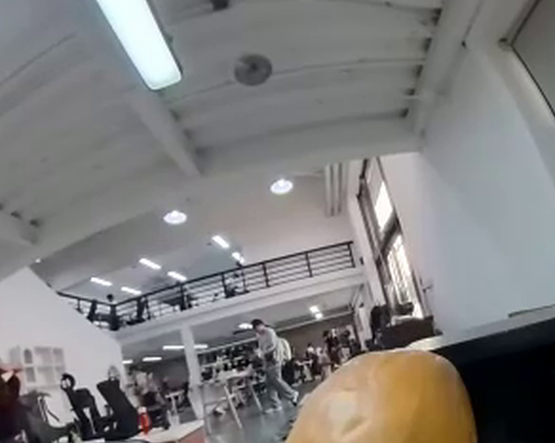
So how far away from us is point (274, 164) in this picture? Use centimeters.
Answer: About 280.3 cm.
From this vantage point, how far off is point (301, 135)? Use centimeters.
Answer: 287.1 cm, roughly.
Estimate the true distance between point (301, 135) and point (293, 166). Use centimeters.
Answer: ~30.3 cm
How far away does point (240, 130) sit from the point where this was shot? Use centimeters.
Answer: That's 277.5 cm.
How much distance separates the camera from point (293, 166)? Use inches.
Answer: The camera is 112.5 in from point (293, 166).
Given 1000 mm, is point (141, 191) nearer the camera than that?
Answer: no
